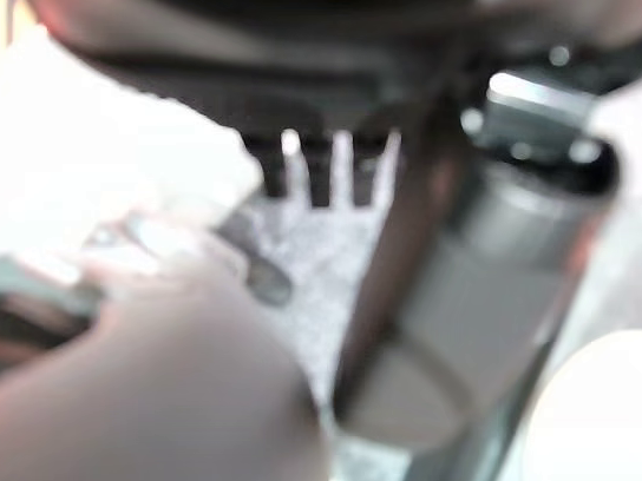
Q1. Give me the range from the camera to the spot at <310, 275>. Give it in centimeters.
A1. The camera is 59.0 cm from the spot at <310, 275>.

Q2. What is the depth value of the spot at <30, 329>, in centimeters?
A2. Maybe 12.1 cm.

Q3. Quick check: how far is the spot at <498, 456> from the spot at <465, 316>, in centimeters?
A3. 28.2 cm or so.

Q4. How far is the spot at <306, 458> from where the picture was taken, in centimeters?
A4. Close to 10.5 cm.

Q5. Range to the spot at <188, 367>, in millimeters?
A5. Looks like 103 mm.

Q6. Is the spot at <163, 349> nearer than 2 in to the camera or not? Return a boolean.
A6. false

